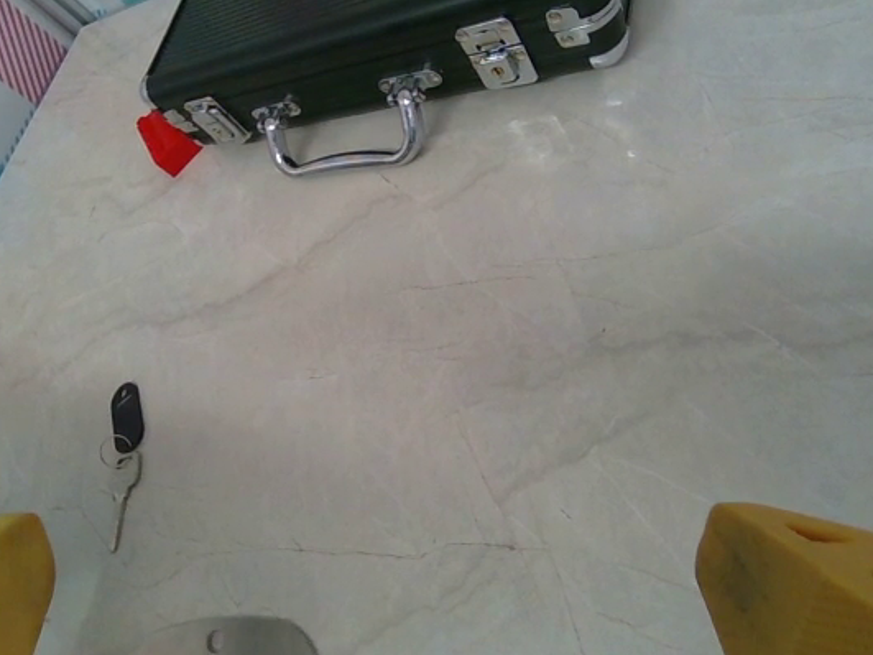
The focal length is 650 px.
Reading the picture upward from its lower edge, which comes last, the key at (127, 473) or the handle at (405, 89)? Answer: the handle
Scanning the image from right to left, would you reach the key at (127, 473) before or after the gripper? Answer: after
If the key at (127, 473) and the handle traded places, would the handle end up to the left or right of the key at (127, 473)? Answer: left
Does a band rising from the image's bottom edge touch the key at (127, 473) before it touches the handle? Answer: yes
